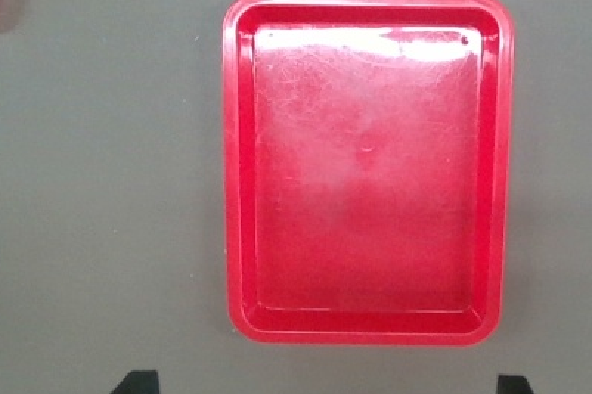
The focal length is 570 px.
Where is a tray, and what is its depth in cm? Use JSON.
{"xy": [365, 170], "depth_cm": 56.1}
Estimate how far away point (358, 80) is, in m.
0.55
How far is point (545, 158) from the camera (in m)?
0.56
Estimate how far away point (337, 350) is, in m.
0.59
